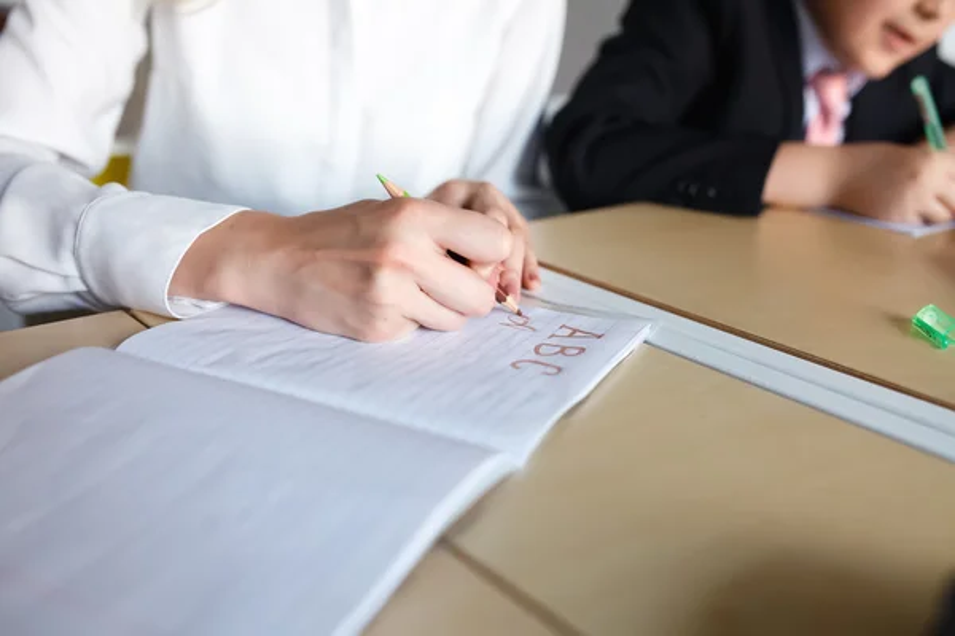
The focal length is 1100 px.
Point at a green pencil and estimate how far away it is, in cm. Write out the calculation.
Position in the image: (930, 115)
Opposite edges: (917, 77), (941, 151)
Size in the image = sqrt((941 - 917)^2 + (151 - 77)^2) = 78 px
Actual size ≈ 5.4 cm
Depth = focal length * actual size / size in the image = 1100 * 5.4 / 78 = 76.2 cm
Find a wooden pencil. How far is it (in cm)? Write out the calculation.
Position in the image: (500, 291)
Opposite edges: (378, 175), (522, 317)
Size in the image = sqrt((522 - 378)^2 + (317 - 175)^2) = 202 px
Actual size ≈ 8.1 cm
Depth = focal length * actual size / size in the image = 1100 * 8.1 / 202 = 44.1 cm
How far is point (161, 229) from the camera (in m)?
0.430
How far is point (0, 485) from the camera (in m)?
0.314
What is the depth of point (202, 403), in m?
0.348
